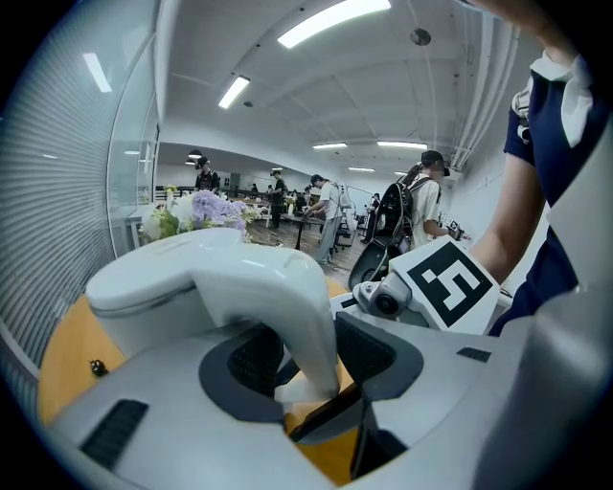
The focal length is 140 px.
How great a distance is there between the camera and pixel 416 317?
84 mm

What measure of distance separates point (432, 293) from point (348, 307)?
7.0 centimetres

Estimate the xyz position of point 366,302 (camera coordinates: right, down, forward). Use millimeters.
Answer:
(49, 49, 111)

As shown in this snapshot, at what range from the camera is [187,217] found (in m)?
0.202

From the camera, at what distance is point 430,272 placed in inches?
3.44

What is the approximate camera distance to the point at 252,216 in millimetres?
335

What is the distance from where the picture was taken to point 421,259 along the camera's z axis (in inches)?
3.76

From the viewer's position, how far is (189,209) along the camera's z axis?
0.200 metres

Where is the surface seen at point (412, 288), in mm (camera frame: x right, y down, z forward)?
(73, 31, 87)

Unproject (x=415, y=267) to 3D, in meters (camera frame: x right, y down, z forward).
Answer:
(0.081, 0.017, 0.094)

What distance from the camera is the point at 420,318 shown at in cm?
8.1

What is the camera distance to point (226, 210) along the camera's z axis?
0.705ft

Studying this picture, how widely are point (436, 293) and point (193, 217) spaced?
30.8 cm

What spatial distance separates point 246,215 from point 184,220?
141 mm

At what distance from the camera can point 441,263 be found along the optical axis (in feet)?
0.286
